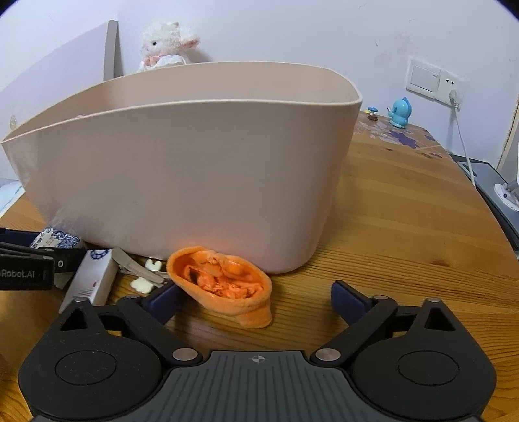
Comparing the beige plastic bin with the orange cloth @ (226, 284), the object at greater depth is the orange cloth.
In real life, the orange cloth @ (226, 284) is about 0.064 meters long.
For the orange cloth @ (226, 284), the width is 0.033 meters.
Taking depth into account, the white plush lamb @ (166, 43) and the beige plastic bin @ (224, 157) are 0.524 meters apart.
